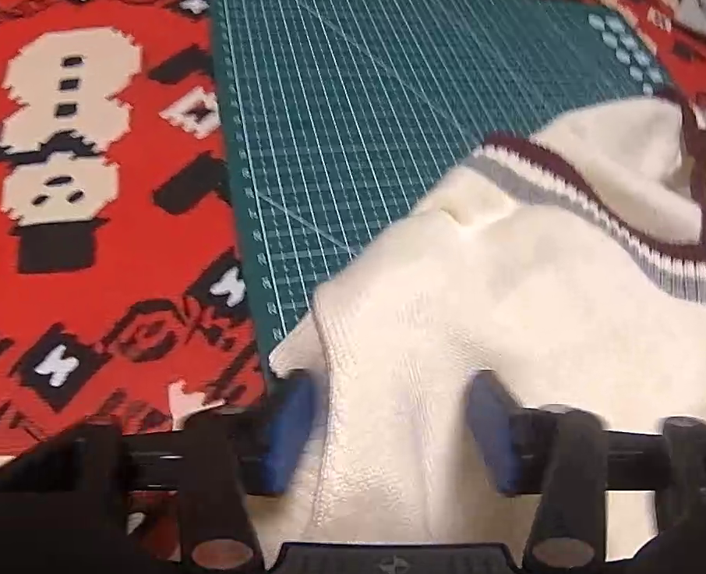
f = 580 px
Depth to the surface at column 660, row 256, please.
I'd say 190 millimeters.
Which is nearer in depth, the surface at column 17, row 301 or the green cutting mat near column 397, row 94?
The surface at column 17, row 301 is closest.
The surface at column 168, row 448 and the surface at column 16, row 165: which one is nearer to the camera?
It's the surface at column 168, row 448.
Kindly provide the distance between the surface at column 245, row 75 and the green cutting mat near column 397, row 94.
Roughly 73 millimeters.
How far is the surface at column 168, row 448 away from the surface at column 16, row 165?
approx 175 millimeters
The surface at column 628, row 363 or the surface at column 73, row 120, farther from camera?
The surface at column 73, row 120 is further away.
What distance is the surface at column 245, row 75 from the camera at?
Roughly 257 millimeters from the viewpoint.
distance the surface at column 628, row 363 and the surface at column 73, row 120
I'd say 237 millimeters.
